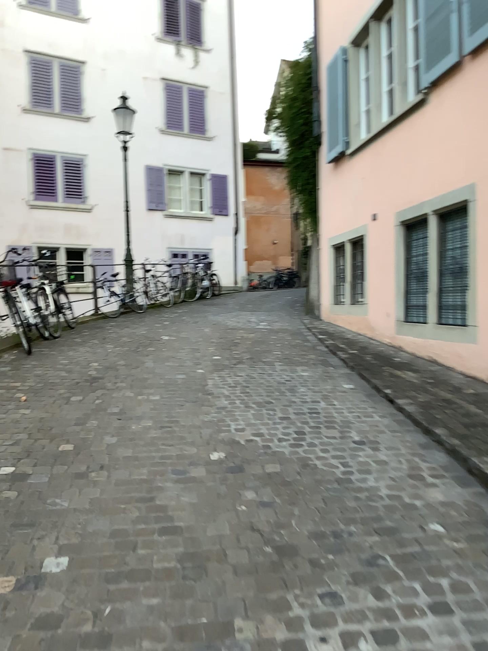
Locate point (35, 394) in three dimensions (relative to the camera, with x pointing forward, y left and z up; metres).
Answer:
(4.28, 1.64, -0.60)

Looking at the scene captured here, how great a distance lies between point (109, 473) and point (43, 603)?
3.37 ft

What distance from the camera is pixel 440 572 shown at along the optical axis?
2072 mm

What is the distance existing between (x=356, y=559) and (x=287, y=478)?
2.49 feet

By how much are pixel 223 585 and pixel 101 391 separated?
262 cm

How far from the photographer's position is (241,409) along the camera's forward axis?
4.00 m

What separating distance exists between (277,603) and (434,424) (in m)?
2.06

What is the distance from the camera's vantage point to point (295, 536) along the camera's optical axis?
231cm

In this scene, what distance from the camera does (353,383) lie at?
477cm

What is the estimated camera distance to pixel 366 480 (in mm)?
2850

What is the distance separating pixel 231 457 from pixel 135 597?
49.9 inches

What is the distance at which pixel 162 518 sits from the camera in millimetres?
2434

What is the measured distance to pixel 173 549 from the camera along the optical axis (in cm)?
220

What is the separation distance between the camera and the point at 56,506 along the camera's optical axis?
8.30ft

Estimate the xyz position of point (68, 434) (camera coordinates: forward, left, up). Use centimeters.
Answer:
(342, 110, -74)

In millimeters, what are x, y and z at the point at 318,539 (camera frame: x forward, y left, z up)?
(2297, -317, -936)

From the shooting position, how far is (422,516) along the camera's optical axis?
249 cm
